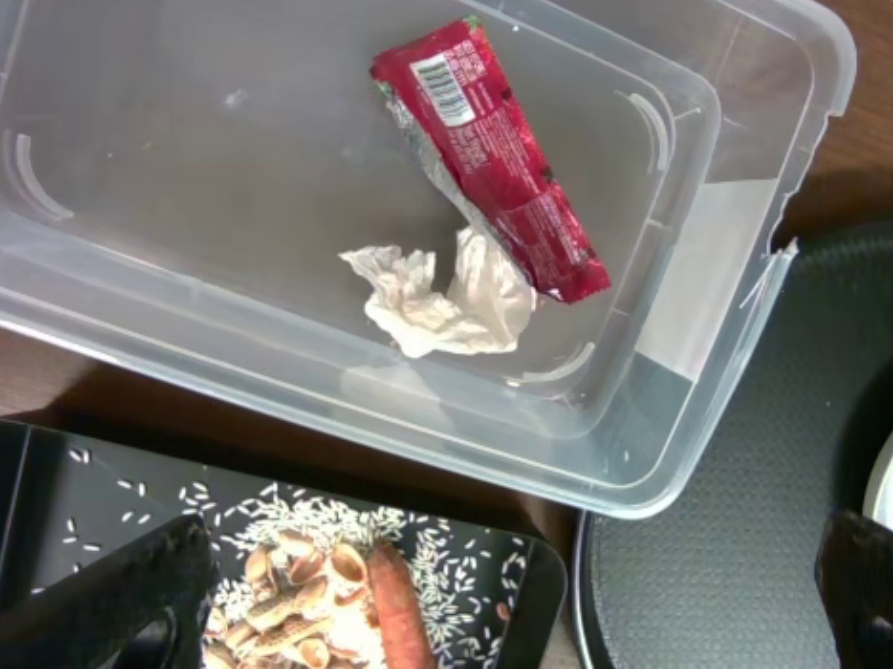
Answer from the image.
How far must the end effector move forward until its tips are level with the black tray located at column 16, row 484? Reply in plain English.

In the pointing direction, the distance still to close between the jaws and the black tray located at column 16, row 484 is 15.4 centimetres.

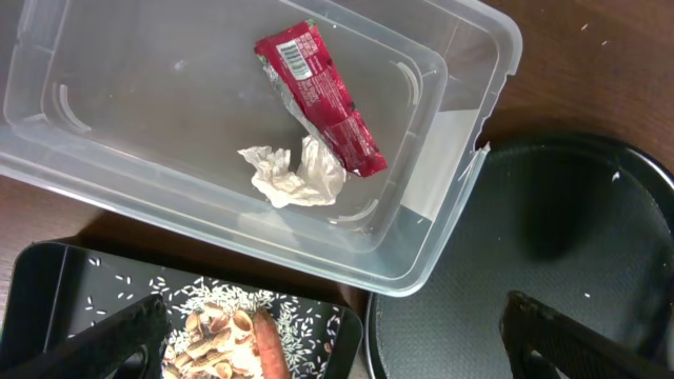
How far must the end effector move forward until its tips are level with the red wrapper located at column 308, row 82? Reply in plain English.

In the pointing direction, the distance still to close between the jaws and the red wrapper located at column 308, row 82 is 20.8 centimetres.

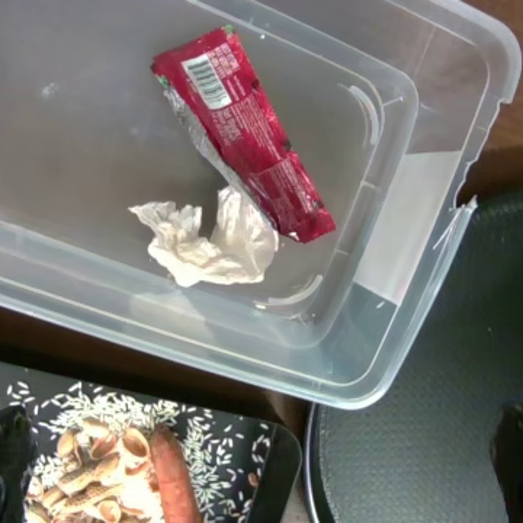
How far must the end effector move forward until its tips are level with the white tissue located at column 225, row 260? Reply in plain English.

In the pointing direction, the distance still to close between the jaws and the white tissue located at column 225, row 260 is 17.4 centimetres.

